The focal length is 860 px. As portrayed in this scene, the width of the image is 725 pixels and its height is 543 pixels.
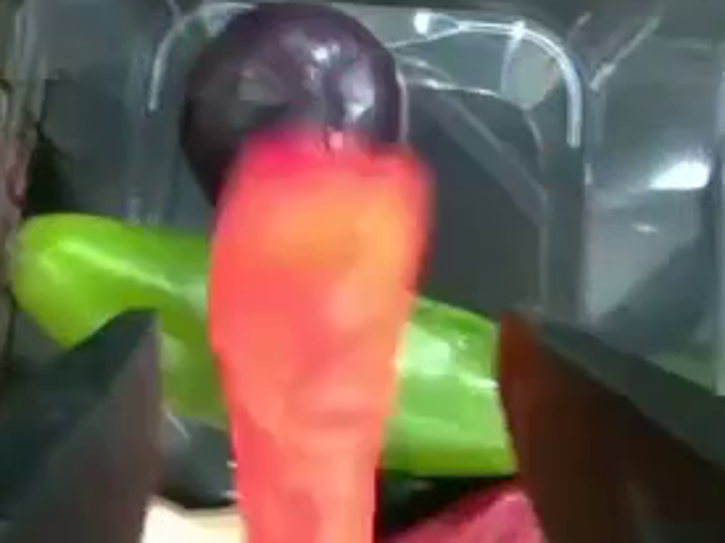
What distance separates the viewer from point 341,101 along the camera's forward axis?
0.754ft

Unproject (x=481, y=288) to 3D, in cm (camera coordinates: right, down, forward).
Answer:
(3.8, 0.5, 28.6)

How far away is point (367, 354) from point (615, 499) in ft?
0.337

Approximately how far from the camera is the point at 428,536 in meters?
0.245

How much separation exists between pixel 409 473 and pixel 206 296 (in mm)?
92

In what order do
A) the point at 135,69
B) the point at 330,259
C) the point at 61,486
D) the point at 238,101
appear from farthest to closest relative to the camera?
1. the point at 135,69
2. the point at 238,101
3. the point at 330,259
4. the point at 61,486

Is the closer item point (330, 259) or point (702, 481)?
point (702, 481)

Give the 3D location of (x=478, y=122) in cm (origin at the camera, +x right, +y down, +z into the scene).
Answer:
(3.8, -5.1, 29.3)

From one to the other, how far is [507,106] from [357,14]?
0.200ft

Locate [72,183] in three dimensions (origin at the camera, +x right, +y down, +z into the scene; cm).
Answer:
(-9.9, -3.0, 28.1)

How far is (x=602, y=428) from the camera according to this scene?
8.5 centimetres

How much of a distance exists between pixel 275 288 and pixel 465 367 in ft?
0.241

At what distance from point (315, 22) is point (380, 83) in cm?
2.5

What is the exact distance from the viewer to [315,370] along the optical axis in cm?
18.2

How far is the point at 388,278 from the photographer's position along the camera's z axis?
18.1 centimetres

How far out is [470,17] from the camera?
29.7 centimetres

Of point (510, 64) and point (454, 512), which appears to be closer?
point (454, 512)

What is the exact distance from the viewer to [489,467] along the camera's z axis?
24.5cm

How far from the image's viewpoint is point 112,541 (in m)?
0.081

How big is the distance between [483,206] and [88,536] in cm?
23.0

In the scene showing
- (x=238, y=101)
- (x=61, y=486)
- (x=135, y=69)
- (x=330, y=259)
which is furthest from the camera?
(x=135, y=69)

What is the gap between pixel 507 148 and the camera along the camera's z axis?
0.961 feet

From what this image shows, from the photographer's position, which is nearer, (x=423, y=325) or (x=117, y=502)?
(x=117, y=502)
